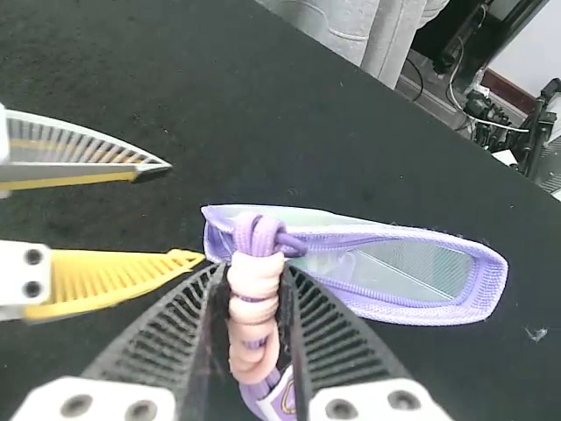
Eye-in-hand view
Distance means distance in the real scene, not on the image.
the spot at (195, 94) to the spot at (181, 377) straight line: 36.0 cm.
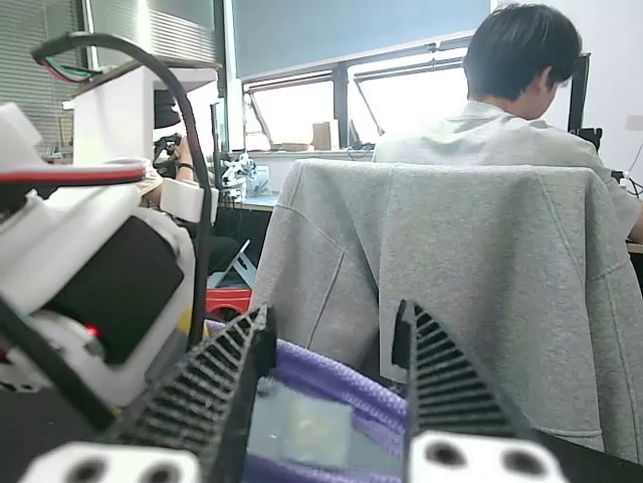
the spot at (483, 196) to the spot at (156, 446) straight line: 61.6 cm.
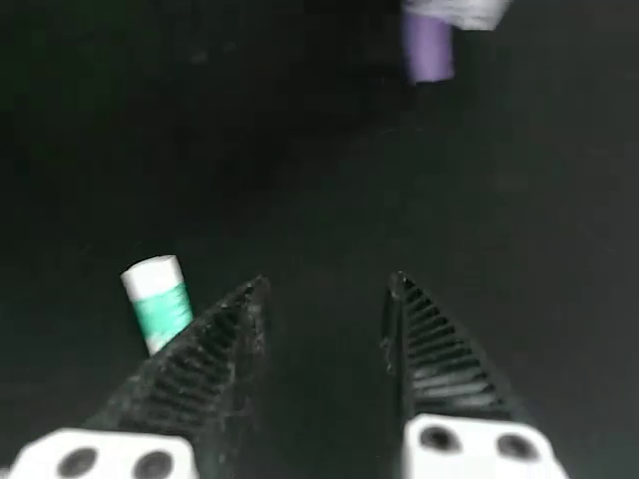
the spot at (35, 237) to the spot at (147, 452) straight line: 15.9 cm.
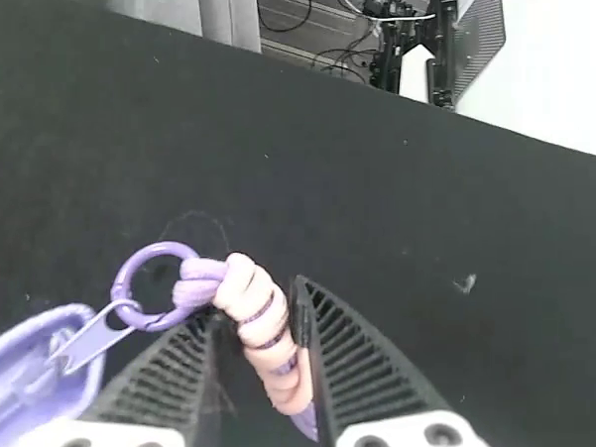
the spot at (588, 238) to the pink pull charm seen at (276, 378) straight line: 37.2 cm.
